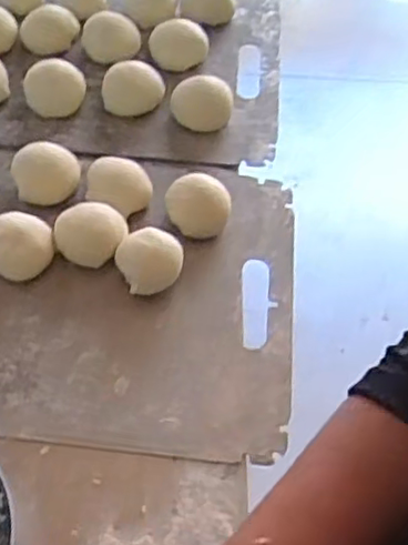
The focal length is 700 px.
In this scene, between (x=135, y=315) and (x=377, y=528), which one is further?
(x=135, y=315)

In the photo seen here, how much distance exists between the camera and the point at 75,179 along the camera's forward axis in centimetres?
67.1

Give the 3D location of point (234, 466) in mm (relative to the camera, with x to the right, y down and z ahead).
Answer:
(23, 149, 541)

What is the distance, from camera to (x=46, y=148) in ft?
2.17

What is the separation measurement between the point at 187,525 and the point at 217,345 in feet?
0.49

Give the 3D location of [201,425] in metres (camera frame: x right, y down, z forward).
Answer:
(-0.003, 0.120, 0.554)

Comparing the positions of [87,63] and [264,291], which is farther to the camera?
[87,63]

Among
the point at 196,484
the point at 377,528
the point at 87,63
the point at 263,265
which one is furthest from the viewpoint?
the point at 87,63

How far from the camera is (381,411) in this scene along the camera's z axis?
0.36 meters

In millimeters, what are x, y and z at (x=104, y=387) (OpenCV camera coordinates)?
(-81, 94, 570)

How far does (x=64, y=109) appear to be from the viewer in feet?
2.44

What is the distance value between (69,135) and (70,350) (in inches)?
10.18

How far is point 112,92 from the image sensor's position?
0.75m

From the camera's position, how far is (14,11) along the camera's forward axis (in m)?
0.82

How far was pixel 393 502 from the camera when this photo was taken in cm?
33.7

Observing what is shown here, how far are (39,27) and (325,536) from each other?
64.3cm

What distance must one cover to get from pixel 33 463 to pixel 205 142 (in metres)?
0.37

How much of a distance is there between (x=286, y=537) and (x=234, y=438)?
21.7cm

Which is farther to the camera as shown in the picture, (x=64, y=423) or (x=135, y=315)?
(x=135, y=315)

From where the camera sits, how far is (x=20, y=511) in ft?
1.67

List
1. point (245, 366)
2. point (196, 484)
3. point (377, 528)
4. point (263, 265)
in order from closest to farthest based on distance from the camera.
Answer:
1. point (377, 528)
2. point (196, 484)
3. point (245, 366)
4. point (263, 265)

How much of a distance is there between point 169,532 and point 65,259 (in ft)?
0.83

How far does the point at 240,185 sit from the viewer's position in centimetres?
70.6
